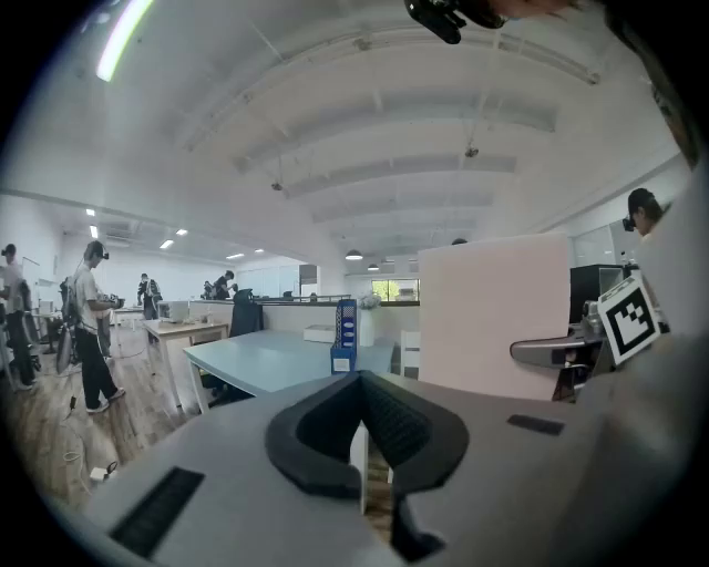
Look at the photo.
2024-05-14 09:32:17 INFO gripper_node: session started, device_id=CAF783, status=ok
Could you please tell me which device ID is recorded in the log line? The device ID recorded is CAF783.
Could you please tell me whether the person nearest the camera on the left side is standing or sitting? The person is standing.
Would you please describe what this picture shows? It is a fisheye view from a gripper in a bright, white-ceilinged workspace with tables, a blue file holder, a black-and-white square marker on the right, and several people in the background.
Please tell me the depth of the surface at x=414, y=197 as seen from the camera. About 395 centimetres from the camera.
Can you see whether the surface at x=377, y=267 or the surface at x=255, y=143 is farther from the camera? That would be the surface at x=377, y=267.
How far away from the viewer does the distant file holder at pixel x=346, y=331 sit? About 86 centimetres.
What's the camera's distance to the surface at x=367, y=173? That's 320 centimetres.
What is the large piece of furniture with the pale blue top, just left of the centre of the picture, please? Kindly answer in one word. Table
